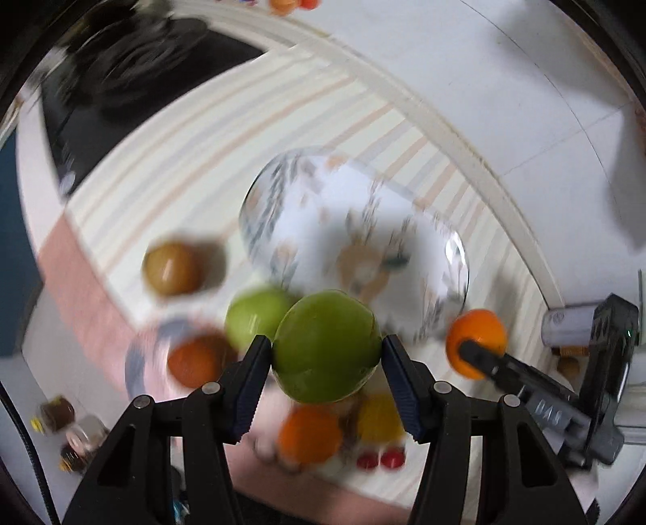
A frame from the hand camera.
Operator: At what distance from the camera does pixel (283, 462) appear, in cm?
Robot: Its depth is about 21.3 centimetres.
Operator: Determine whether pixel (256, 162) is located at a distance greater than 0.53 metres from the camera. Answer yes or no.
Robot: no
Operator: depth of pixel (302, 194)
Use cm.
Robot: 25.6 centimetres, roughly.
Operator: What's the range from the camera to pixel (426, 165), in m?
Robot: The camera is 0.323 metres from pixel (426, 165).
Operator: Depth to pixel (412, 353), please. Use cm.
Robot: About 27.0 centimetres.
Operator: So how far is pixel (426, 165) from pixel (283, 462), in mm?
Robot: Straight line: 433 millimetres.
